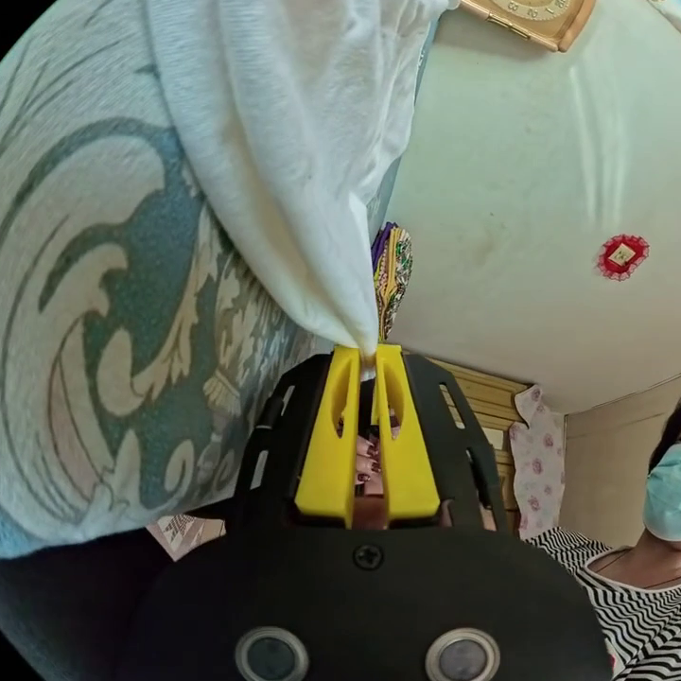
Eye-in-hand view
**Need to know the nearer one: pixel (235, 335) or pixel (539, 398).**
pixel (235, 335)

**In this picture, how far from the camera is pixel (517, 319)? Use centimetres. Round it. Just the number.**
124

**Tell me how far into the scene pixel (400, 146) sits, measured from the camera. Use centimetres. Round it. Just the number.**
31

